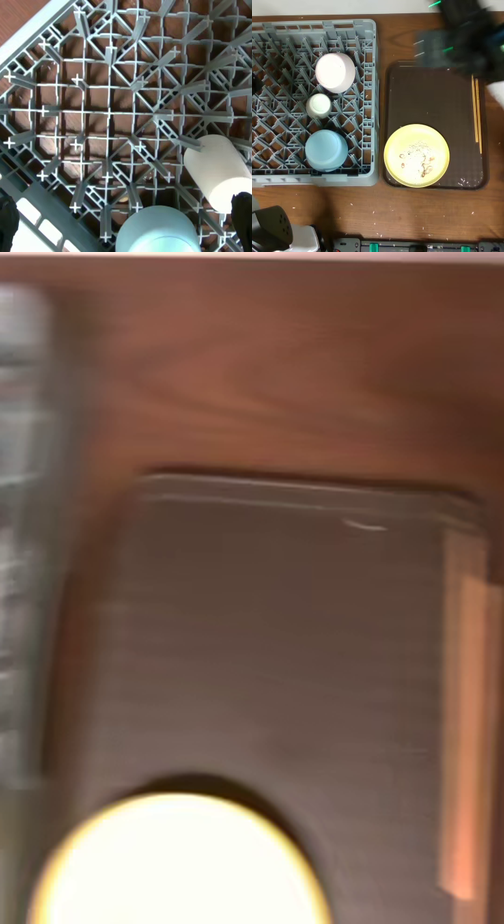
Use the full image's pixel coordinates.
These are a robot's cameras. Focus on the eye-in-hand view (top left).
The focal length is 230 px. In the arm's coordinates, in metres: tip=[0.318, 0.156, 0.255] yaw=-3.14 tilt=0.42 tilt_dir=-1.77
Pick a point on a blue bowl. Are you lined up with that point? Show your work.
Blue bowl: at (158, 230)
Going straight down, the gripper lands at: (106, 141)
Offset right in the picture ≈ 0.063 m
Offset up in the picture ≈ -0.101 m
Picture right, in the arm's axes = (cos(yaw), sin(yaw)) = (cos(-3.14), sin(-3.14)) = (-1.000, -0.002)
Picture up, in the arm's axes = (-sin(yaw), cos(yaw)) = (0.002, -1.000)
Move = offset right · picture right + offset up · picture up = 0.063 · (-1.000, -0.002) + (-0.101) · (0.002, -1.000) = (-0.063, 0.101) m
Goal = tip + move = (0.318, 0.156) + (-0.063, 0.101) = (0.255, 0.257) m
Length of the move = √((-0.063)² + 0.101²) = 0.119 m
Lined up (within 0.02 m)? 0.119 ≥ 0.02, so no
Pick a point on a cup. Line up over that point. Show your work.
Cup: at (219, 173)
Going straight down, the gripper lands at: (106, 141)
Offset right in the picture ≈ 0.131 m
Offset up in the picture ≈ -0.028 m
Picture right, in the arm's axes = (cos(yaw), sin(yaw)) = (cos(-3.14), sin(-3.14)) = (-1.000, -0.002)
Picture up, in the arm's axes = (-sin(yaw), cos(yaw)) = (0.002, -1.000)
Move = offset right · picture right + offset up · picture up = 0.131 · (-1.000, -0.002) + (-0.028) · (0.002, -1.000) = (-0.131, 0.028) m
Goal = tip + move = (0.318, 0.156) + (-0.131, 0.028) = (0.187, 0.184) m
Length of the move = √((-0.131)² + 0.028²) = 0.134 m
Lined up before the move (within 0.02 m)? 0.134 ≥ 0.02, so no
